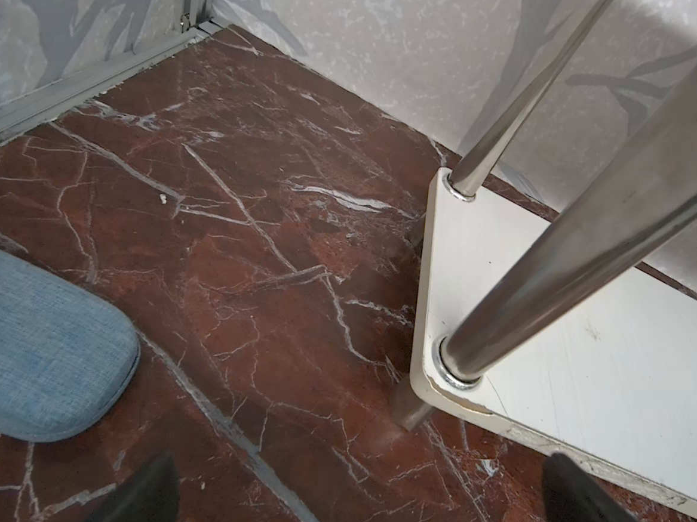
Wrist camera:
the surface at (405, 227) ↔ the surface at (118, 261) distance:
9.3 in
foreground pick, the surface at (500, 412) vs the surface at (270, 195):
The surface at (500, 412)
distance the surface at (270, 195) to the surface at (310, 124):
4.9 in
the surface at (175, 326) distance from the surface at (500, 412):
7.4 in
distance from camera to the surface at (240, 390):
9.2 in
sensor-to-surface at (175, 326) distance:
9.6 in
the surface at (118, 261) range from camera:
10.0 in
